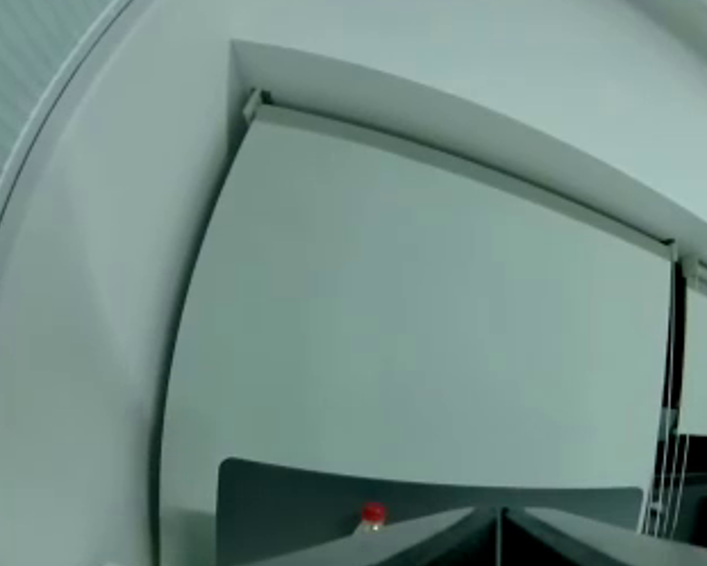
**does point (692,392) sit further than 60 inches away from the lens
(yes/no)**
No

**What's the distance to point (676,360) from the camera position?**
Around 0.739 meters

